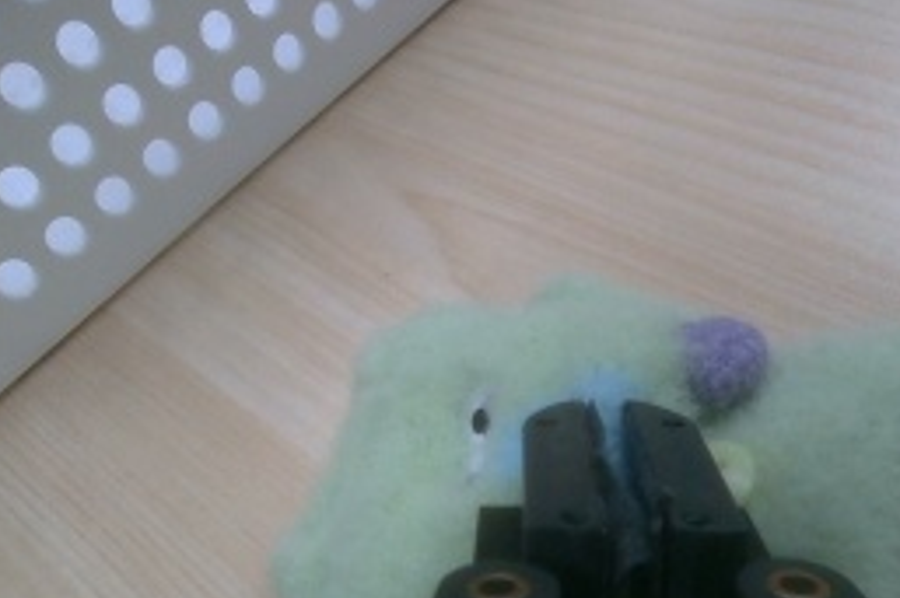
Splitting the image down the middle, would the left piece hold less or more of the toy than the right piece?
Less

From the viewpoint of someone looking out from the camera, is the toy on their left or right?
Right

